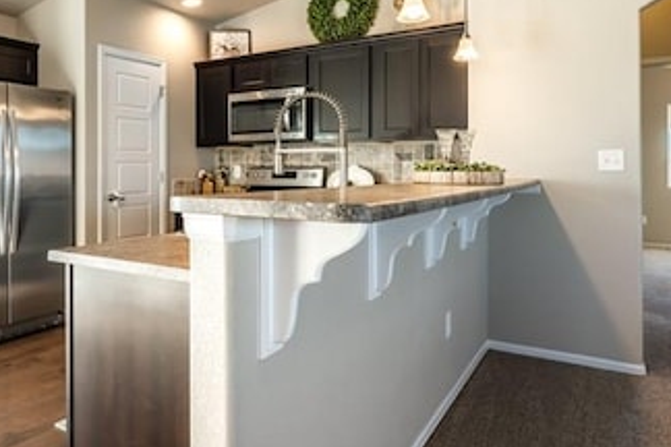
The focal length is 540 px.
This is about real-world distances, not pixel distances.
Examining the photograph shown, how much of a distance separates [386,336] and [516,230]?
1.87 meters

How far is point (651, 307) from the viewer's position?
199 inches

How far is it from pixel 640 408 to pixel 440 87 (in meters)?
2.13

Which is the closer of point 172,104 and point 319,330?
point 319,330

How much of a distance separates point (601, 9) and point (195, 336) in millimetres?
3147

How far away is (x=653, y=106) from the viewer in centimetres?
816

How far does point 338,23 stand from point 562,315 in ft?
8.51

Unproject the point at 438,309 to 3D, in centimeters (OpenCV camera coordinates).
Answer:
(44, 38, 271)

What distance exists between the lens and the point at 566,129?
3.46 metres

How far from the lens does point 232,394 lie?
1.21 meters

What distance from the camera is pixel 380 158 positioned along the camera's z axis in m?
4.60

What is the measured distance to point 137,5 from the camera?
412 cm

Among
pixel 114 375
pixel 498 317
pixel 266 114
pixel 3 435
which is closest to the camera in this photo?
pixel 114 375

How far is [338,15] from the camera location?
14.1 ft

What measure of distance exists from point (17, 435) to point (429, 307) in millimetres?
1904

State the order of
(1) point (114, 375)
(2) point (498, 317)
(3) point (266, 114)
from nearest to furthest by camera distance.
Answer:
(1) point (114, 375)
(2) point (498, 317)
(3) point (266, 114)

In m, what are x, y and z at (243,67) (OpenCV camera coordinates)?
(-0.84, -1.40, 4.64)

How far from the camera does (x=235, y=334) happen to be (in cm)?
120

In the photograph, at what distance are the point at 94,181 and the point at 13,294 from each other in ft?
3.22

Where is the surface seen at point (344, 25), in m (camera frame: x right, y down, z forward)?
(0.05, -1.60, 4.29)

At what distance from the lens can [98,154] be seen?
389cm

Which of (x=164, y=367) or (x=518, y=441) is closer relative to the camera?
(x=164, y=367)

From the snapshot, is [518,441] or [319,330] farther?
[518,441]
